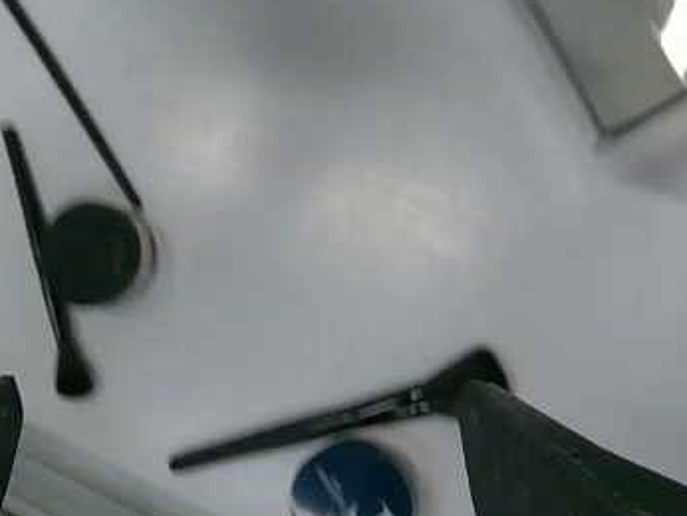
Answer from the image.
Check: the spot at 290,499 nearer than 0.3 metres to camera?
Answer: No.
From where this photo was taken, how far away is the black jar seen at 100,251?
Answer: Looks like 0.426 metres.
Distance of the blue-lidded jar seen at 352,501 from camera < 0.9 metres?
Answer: Yes.
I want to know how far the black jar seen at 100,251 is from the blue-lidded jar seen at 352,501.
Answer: Roughly 0.193 metres.
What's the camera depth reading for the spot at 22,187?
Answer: Maybe 0.466 metres.
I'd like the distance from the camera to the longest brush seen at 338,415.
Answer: It's roughly 0.410 metres from the lens.
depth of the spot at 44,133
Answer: Looks like 0.468 metres.
